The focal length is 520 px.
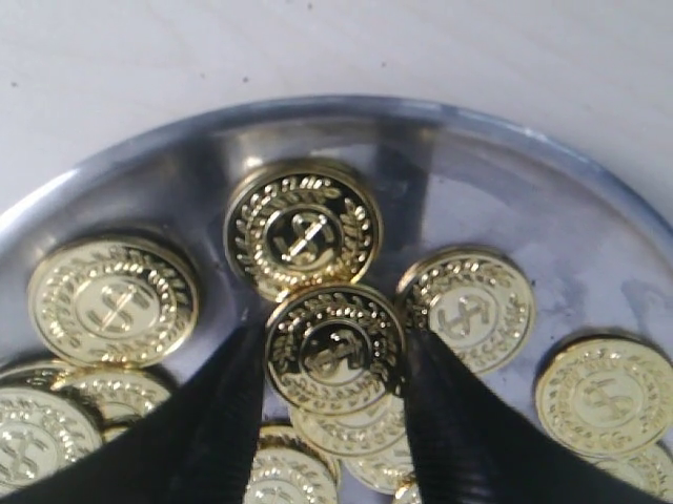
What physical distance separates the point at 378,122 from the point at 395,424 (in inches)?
2.97

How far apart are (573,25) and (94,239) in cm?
11.1

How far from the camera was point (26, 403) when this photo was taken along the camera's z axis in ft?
0.381

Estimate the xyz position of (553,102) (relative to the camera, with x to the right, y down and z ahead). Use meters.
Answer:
(0.048, -0.028, 0.115)

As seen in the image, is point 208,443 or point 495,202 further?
point 495,202

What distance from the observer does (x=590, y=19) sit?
0.362 feet

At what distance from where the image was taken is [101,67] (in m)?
0.104

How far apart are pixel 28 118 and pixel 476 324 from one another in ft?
0.357

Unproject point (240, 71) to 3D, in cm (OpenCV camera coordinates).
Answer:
(-1.9, -3.2, 10.7)

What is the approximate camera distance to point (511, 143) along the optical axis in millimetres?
109

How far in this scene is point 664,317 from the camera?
5.05 inches

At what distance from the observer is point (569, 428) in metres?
0.137

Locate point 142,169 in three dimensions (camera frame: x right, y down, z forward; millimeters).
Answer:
(-39, -12, 106)

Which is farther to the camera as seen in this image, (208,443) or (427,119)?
(427,119)

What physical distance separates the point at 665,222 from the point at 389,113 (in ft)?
0.230

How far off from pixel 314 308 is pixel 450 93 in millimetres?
56

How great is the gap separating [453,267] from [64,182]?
85 millimetres

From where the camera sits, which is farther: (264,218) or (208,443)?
(264,218)

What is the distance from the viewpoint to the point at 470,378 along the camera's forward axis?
93 mm

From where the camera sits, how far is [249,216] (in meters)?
0.112

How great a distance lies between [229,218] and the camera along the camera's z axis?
0.112 metres
